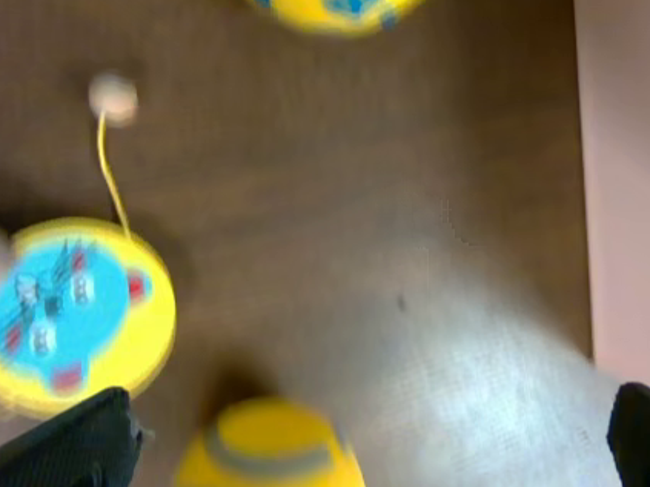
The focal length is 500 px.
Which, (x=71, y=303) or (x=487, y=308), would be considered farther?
(x=487, y=308)

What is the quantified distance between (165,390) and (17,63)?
0.347 ft

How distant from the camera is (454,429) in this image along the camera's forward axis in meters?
0.210

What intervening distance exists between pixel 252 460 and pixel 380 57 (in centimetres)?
13.5

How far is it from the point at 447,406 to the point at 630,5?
0.562 ft

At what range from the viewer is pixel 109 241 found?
5.88 inches

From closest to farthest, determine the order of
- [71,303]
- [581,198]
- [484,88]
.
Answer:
[71,303] < [484,88] < [581,198]

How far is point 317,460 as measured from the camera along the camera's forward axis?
0.466 feet

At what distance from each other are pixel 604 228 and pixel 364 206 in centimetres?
10.8

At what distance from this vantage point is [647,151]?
0.569 ft

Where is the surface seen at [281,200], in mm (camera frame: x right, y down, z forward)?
(-14, -15, 172)

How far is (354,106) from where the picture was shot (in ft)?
0.571

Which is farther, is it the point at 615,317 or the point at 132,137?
the point at 615,317

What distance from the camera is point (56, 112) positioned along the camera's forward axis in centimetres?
14.9

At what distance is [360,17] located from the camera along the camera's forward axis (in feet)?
0.421

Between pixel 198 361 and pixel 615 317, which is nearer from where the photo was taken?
pixel 198 361

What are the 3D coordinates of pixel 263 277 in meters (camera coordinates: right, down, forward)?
(-0.020, 0.011, 0.174)

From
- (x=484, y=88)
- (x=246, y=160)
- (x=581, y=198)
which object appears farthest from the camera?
(x=581, y=198)

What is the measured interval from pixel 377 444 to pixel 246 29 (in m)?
0.160

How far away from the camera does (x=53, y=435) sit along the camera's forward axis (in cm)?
7.8

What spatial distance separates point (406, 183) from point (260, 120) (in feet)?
0.189

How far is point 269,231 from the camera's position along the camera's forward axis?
0.172 m

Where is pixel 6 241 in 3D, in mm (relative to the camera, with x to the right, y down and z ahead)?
(-83, 0, 140)
